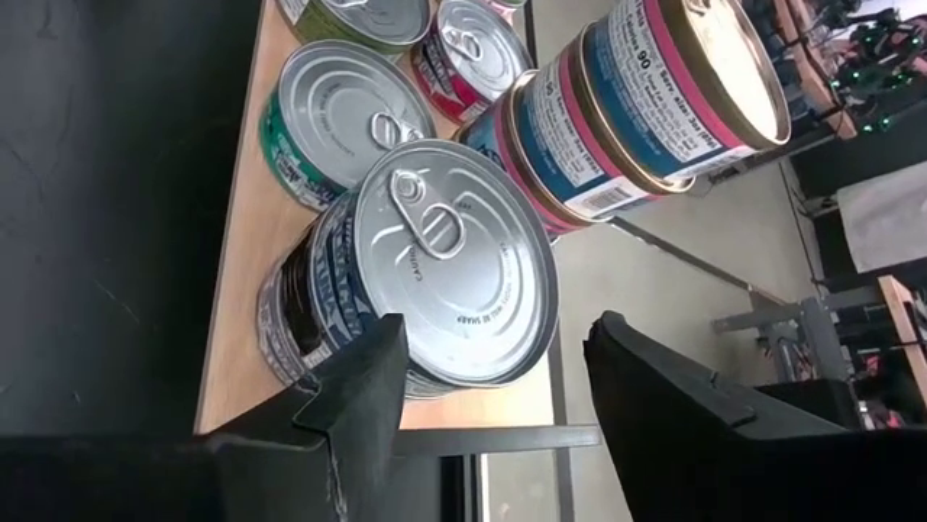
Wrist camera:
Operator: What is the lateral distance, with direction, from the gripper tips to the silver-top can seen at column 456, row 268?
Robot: left 12 mm
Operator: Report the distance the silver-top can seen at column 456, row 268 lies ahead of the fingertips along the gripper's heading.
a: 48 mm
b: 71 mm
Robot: a
